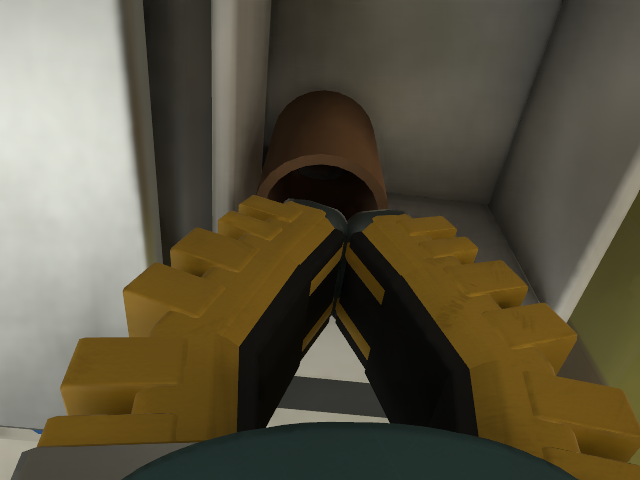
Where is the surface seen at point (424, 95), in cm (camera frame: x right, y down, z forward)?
(3.9, -5.4, 18.0)

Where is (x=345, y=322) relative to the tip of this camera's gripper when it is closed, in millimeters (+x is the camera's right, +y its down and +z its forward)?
(2, 10, 1)

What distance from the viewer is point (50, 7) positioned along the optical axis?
0.300 ft

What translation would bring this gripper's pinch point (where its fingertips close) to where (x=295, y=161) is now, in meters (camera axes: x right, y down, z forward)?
(-0.011, -0.031, 0.015)

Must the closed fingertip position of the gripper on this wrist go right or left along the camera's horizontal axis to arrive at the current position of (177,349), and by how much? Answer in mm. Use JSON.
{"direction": "left", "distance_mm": 26}

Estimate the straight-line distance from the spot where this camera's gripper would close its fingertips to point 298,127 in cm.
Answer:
5.8

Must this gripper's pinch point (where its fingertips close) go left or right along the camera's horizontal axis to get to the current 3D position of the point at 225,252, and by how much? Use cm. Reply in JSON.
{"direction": "left", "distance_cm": 2.3}

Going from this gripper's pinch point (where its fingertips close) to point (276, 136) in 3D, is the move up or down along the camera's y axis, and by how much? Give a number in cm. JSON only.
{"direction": "up", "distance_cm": 4.4}

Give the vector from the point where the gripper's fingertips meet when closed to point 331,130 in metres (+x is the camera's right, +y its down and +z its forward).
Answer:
(-0.001, -0.043, 0.029)

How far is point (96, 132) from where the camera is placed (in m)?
0.105

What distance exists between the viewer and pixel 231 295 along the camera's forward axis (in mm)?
83

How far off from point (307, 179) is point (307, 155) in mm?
66

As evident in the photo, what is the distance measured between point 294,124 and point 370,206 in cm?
3.6

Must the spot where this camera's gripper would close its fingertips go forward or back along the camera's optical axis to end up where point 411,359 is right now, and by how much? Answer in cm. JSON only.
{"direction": "back", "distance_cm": 2.7}

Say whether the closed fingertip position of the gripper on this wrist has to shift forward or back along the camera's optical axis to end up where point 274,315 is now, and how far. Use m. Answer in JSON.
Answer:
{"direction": "back", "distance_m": 0.034}

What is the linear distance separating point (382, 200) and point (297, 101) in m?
0.060

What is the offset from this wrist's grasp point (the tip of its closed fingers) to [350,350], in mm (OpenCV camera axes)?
(8, 36, 82)

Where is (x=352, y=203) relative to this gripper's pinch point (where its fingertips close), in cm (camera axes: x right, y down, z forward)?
(0.7, -2.3, 5.7)

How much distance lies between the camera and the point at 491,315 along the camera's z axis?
0.086 metres

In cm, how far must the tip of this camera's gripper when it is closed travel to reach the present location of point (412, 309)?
3.1
